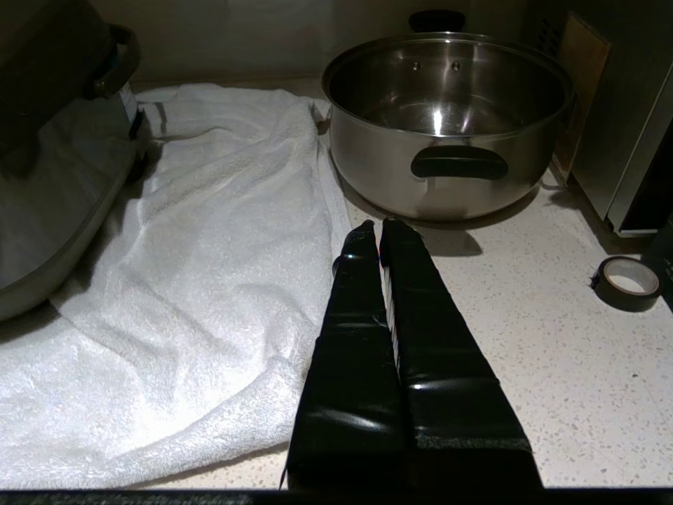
Quick one: the spot at pixel (592,170) nearer the lens than the spot at pixel (551,447)?
A) Yes
B) No
B) No
i need the depth for the spot at pixel (371,90)
A) 35.2 centimetres
B) 55.3 centimetres
B) 55.3 centimetres
How far from the camera would you say the spot at pixel (623,185) is?
A) 22.8 centimetres
B) 39.4 centimetres
B) 39.4 centimetres
